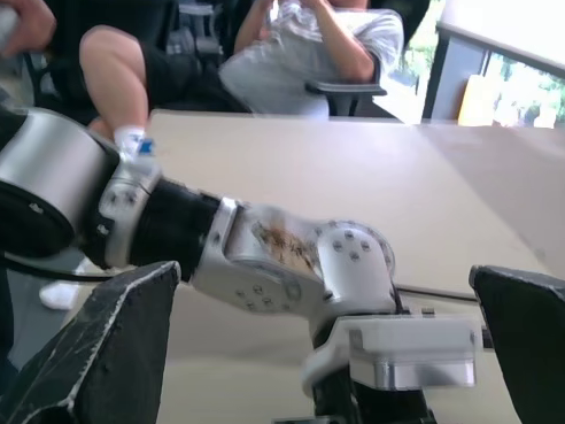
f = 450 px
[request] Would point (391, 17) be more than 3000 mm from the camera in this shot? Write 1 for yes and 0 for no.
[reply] 0
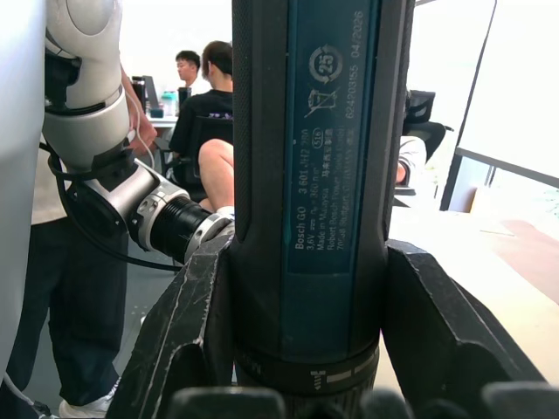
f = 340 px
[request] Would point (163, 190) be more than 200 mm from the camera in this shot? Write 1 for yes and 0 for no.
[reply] 1
